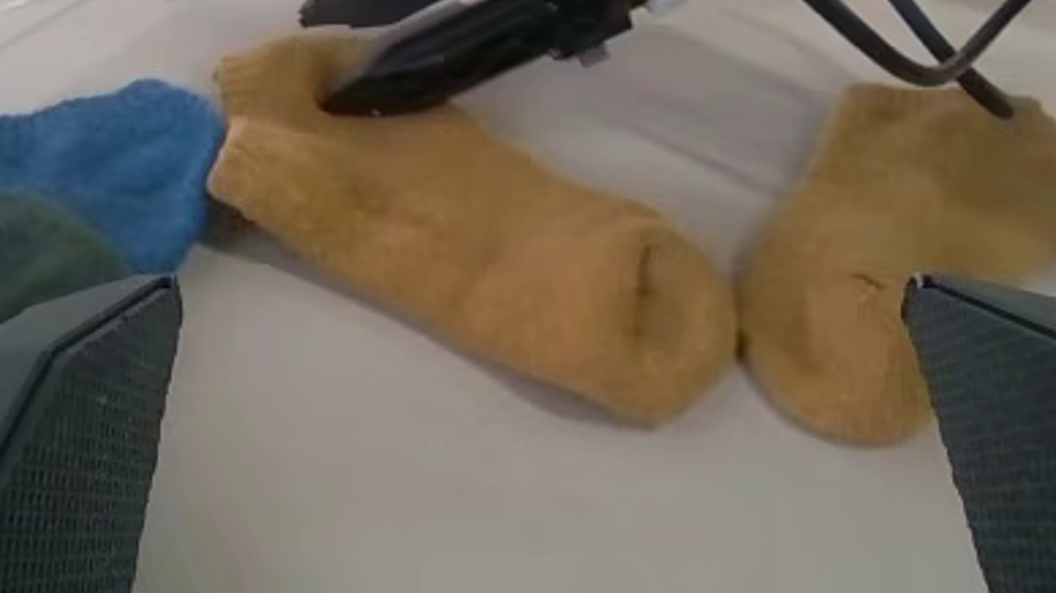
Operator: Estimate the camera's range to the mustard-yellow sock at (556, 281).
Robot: around 27.0 cm
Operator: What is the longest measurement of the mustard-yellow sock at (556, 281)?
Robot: around 16.4 cm
